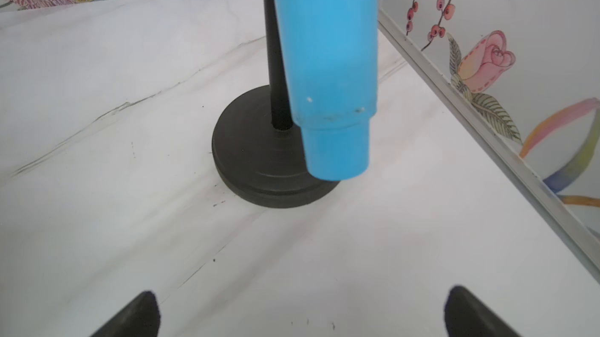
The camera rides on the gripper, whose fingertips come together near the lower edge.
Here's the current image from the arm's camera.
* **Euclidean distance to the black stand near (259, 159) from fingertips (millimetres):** 121
